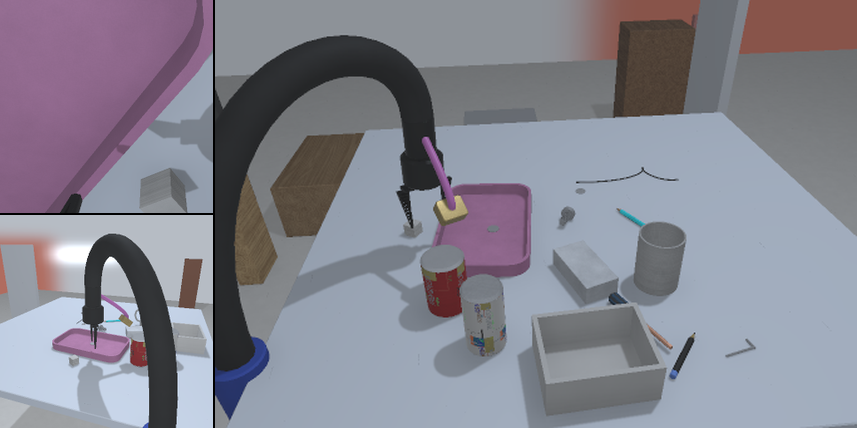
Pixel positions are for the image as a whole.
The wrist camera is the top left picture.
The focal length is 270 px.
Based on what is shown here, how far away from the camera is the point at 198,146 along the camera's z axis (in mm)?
198

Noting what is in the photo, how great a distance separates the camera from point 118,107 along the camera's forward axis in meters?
0.182

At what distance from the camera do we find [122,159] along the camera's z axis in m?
0.216

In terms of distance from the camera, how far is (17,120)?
20.0 cm

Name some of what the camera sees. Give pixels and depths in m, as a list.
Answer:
- tray (26, 57): 0.170 m
- block (162, 196): 0.199 m

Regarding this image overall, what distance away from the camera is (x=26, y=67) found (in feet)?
0.572
